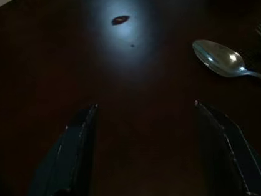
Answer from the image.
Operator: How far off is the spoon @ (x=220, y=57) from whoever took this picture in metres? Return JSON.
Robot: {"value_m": 0.30}
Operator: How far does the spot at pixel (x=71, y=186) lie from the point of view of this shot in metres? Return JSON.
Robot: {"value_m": 0.07}
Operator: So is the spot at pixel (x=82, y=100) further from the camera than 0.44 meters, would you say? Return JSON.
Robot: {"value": false}
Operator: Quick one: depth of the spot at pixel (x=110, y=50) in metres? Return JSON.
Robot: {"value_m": 0.36}
